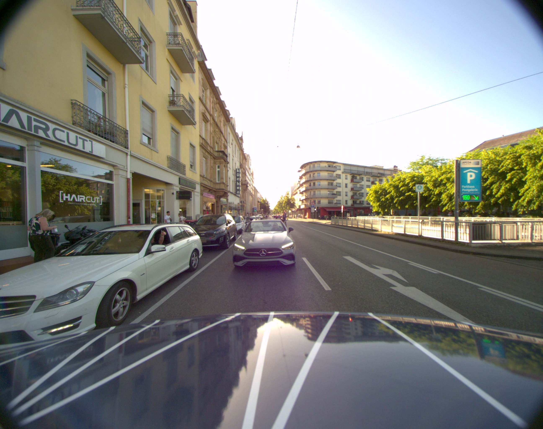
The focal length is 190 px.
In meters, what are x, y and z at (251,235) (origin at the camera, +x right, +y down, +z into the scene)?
(-0.85, 0.74, 7.66)

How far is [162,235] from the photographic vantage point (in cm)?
440

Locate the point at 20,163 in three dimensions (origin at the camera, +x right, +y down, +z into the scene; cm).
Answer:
(-704, -148, 533)

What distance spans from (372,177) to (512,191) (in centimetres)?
5666

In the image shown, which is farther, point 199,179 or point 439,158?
point 439,158

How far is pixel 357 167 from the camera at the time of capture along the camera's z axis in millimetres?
65688

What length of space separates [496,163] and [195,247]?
25492mm

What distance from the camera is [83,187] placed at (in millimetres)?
9894

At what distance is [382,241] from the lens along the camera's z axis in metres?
11.7

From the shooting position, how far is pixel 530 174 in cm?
1353

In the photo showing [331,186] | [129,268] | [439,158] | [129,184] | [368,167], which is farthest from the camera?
[368,167]

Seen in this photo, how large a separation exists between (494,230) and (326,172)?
2128 inches

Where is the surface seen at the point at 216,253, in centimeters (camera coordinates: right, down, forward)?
(-255, 167, 866)

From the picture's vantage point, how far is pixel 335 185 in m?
61.5

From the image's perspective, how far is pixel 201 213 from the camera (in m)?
18.1

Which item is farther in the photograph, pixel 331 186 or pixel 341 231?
pixel 331 186

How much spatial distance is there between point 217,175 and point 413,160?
43.3 m

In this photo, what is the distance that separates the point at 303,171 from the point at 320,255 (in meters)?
58.8

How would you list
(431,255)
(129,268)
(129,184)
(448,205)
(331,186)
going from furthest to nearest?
(331,186)
(448,205)
(129,184)
(431,255)
(129,268)

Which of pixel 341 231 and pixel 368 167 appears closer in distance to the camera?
pixel 341 231

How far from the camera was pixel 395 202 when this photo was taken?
27320 millimetres

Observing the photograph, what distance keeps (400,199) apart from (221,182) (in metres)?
24.8

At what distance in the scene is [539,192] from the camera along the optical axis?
13.4 meters
